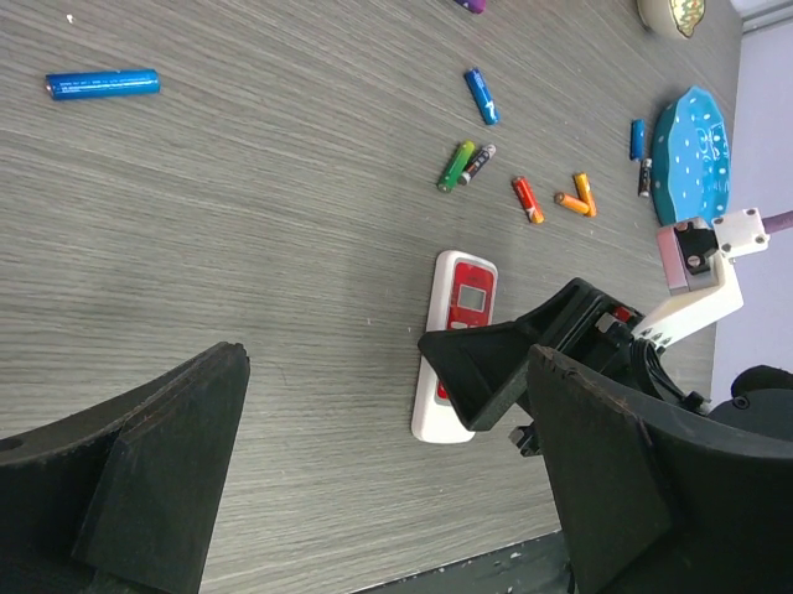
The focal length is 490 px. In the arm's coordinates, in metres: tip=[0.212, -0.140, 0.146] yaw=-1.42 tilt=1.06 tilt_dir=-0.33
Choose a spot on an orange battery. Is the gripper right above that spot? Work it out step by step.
Orange battery: at (522, 186)
Where the gripper would land: (225, 335)
Error right in the image ≈ 0.234 m
Error up in the image ≈ 0.110 m
Image right, in the arm's axes = (cos(yaw), sin(yaw)) = (cos(-1.42), sin(-1.42)) = (0.150, -0.989)
Image up, in the arm's axes = (-sin(yaw), cos(yaw)) = (0.989, 0.150)
Move = error right · image right + error up · image up = 0.234 · (0.150, -0.989) + 0.110 · (0.989, 0.150) = (0.144, -0.215) m
New position = tip + move = (0.212, -0.140) + (0.144, -0.215) = (0.356, -0.355) m
Distance to move = √(0.144² + (-0.215)²) = 0.259 m
Lined up (within 0.02 m)? 0.259 ≥ 0.02, so no
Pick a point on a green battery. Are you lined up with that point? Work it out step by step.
Green battery: at (447, 182)
Where the gripper would land: (225, 335)
Error right in the image ≈ 0.151 m
Error up in the image ≈ 0.099 m
Image right, in the arm's axes = (cos(yaw), sin(yaw)) = (cos(-1.42), sin(-1.42)) = (0.150, -0.989)
Image up, in the arm's axes = (-sin(yaw), cos(yaw)) = (0.989, 0.150)
Move = error right · image right + error up · image up = 0.151 · (0.150, -0.989) + 0.099 · (0.989, 0.150) = (0.121, -0.134) m
New position = tip + move = (0.212, -0.140) + (0.121, -0.134) = (0.333, -0.274) m
Distance to move = √(0.121² + (-0.134)²) = 0.181 m
Lined up (within 0.02 m)? 0.181 ≥ 0.02, so no
